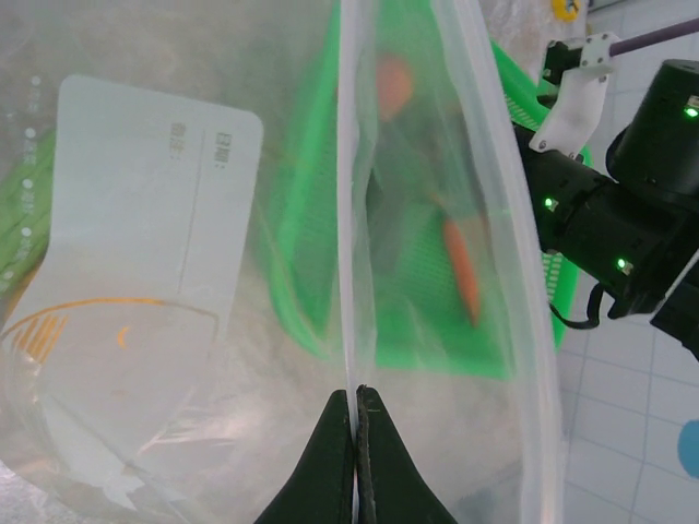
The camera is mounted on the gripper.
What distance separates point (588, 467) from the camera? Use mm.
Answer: Approximately 696 millimetres.
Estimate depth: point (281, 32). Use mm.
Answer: Approximately 329 millimetres.
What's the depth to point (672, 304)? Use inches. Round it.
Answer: Approximately 9 inches.
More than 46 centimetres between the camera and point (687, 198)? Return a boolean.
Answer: False
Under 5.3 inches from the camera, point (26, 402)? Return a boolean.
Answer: False
